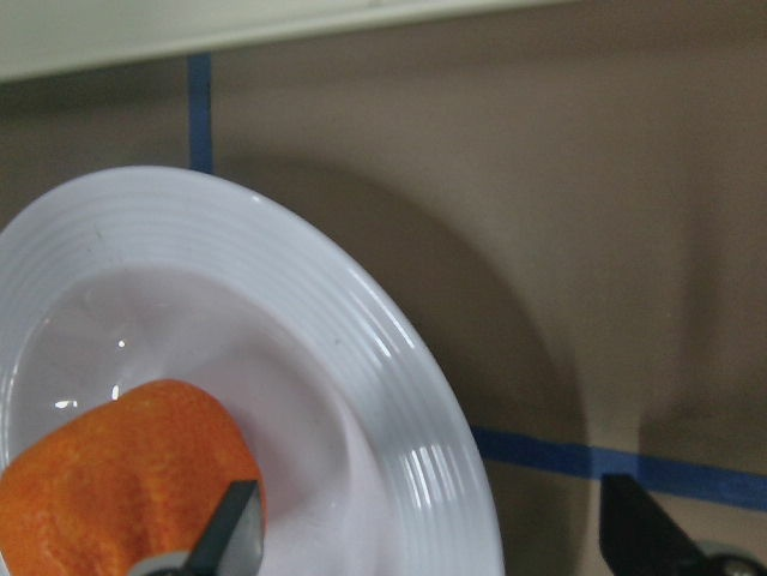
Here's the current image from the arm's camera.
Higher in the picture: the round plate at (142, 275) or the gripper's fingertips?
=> The round plate at (142, 275) is higher in the picture.
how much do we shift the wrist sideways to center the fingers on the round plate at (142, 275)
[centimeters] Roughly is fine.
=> Around 9 cm left.
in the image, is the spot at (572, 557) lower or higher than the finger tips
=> The spot at (572, 557) is lower in the image.
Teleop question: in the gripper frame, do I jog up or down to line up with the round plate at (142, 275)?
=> You'd move up.
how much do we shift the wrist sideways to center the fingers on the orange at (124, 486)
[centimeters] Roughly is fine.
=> Around 9 cm left.
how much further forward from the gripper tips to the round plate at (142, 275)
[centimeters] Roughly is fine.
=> 3 cm or so.
